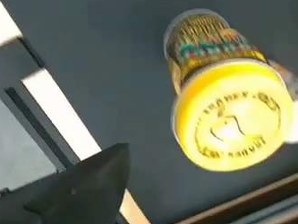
The spot at pixel [110, 219] to the yellow lid located at [230, 118], how far?
=> 56 millimetres
Tell me which of the yellow lid located at [230, 118] and the spot at pixel [54, 214] is more distant from the lens.
=> the yellow lid located at [230, 118]
How far does the camera sit from the spot at pixel [166, 211]?
=> 274 millimetres
Quick check: how far is the spot at pixel [42, 142] from the spot at pixel [166, 211]?
=> 125 millimetres
How far are the spot at pixel [239, 114] and the spot at pixel [54, 214] from each other?
=> 74 millimetres
